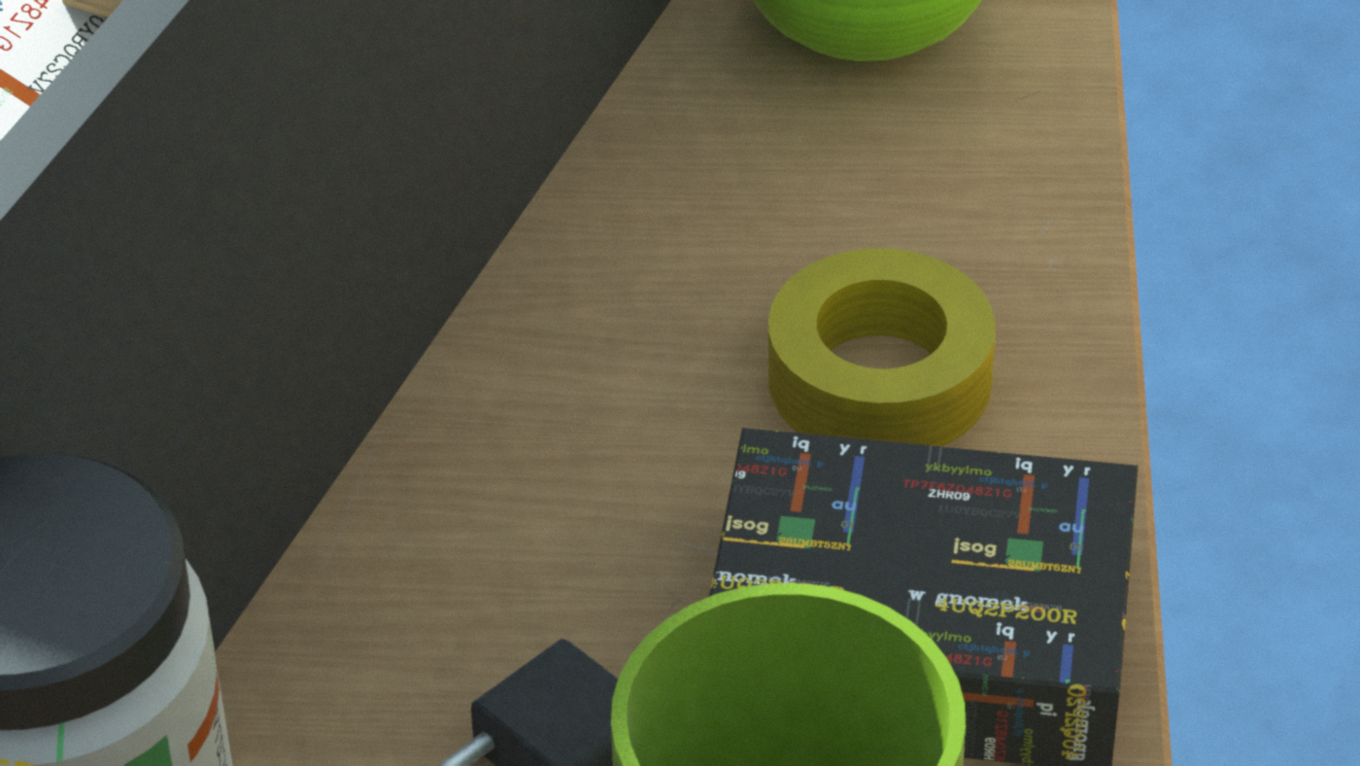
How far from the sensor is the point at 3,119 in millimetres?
801

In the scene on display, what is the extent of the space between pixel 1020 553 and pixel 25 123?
0.247 meters

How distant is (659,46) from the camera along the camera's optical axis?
3.196ft

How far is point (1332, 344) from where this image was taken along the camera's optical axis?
6.954ft

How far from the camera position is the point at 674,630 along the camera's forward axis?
0.703 m

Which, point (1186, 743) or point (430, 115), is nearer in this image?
point (430, 115)

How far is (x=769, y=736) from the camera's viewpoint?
74.0 centimetres

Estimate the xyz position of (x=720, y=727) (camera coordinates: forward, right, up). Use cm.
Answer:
(73.3, 0.8, -7.1)

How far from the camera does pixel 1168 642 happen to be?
1.950 m

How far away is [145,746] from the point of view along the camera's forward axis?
655 millimetres

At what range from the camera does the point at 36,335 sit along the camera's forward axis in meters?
0.693

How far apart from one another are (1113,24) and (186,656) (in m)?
0.411

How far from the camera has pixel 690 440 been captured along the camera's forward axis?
0.863 meters

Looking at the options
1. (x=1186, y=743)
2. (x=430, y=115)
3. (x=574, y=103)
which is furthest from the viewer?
(x=1186, y=743)

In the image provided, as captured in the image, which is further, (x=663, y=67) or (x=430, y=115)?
(x=663, y=67)

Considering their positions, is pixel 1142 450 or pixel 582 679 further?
pixel 1142 450

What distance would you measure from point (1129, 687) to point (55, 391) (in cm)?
25.6

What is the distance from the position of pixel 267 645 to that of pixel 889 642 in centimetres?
17.5

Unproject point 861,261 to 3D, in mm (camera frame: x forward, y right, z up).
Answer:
(880, 45, 30)

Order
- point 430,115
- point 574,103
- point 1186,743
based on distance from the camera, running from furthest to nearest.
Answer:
point 1186,743 > point 574,103 > point 430,115

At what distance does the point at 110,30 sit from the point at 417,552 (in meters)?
0.178

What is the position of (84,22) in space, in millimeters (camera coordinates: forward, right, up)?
(825, -139, 84)

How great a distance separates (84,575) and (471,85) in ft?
0.819
